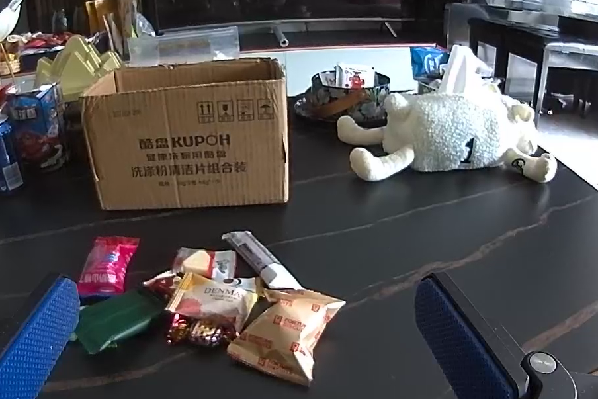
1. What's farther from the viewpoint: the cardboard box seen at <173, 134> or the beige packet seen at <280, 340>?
Farther: the cardboard box
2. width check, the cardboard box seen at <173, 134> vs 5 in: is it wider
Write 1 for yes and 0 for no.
1
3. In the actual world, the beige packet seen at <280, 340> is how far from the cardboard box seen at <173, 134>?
The distance is about 253 mm.
